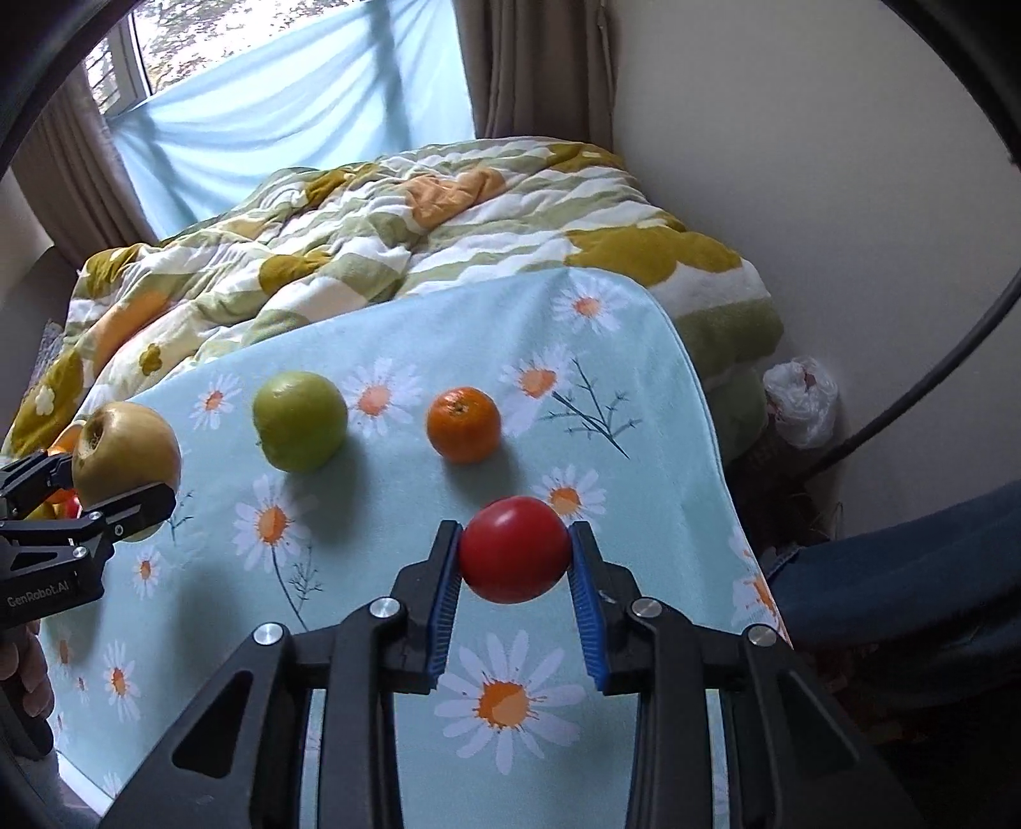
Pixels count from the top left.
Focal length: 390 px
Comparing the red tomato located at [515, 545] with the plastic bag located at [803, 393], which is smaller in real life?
red tomato
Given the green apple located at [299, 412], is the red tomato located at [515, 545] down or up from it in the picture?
down
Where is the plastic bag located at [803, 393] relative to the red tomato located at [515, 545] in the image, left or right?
right
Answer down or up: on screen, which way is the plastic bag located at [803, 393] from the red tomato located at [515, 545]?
up
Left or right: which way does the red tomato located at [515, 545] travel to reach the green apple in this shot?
left
